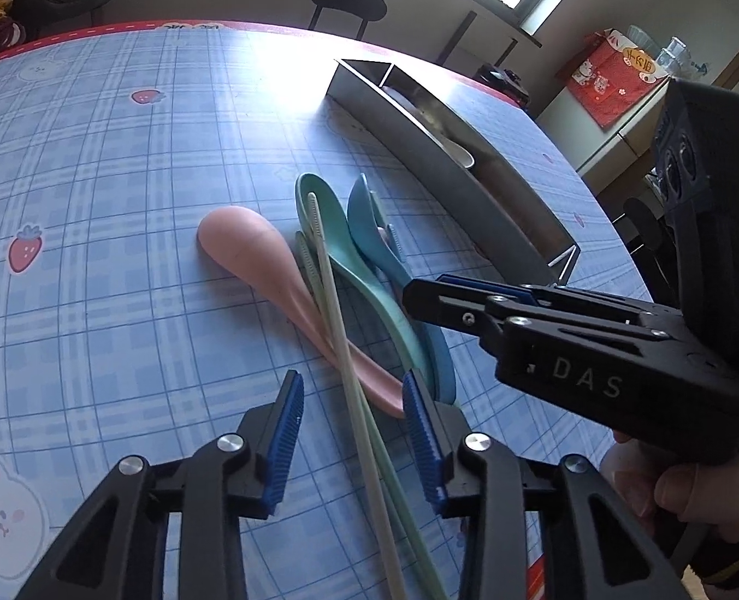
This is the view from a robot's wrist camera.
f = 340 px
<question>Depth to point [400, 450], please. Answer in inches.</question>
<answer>6.1 in</answer>
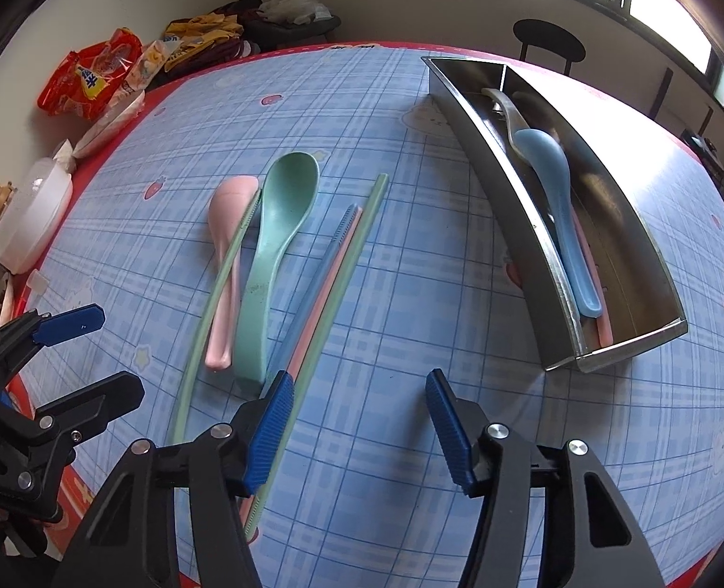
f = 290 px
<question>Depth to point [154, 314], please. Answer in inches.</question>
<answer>6.2 in</answer>
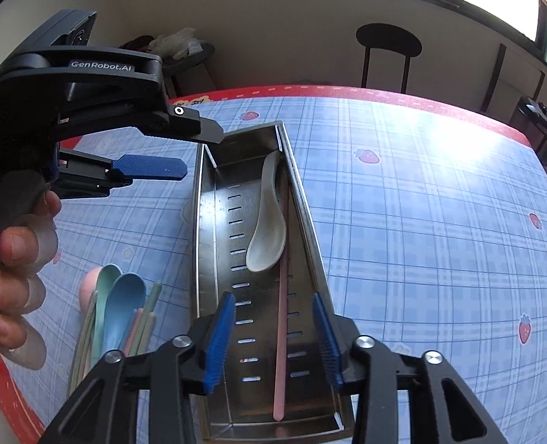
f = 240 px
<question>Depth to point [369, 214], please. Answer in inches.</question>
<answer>8.6 in</answer>
